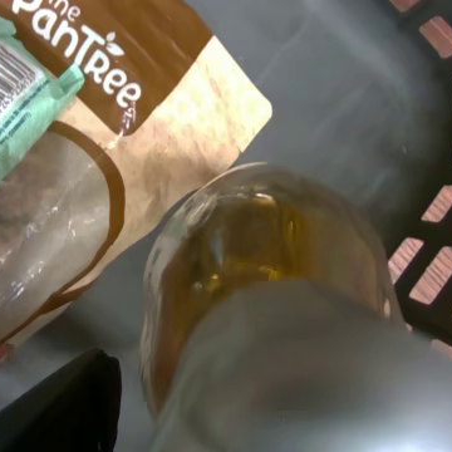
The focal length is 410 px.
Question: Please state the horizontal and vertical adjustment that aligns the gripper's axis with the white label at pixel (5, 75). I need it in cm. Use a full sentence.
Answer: To center the white label at pixel (5, 75) on the tool axis, the gripper moves 7.0 cm to the left and 5.9 cm up.

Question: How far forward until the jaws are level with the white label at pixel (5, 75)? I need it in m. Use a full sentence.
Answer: The fingertips would draw level with the white label at pixel (5, 75) after a forward move of 0.066 m.

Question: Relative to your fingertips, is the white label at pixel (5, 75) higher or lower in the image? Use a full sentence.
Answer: The white label at pixel (5, 75) is higher in the image.

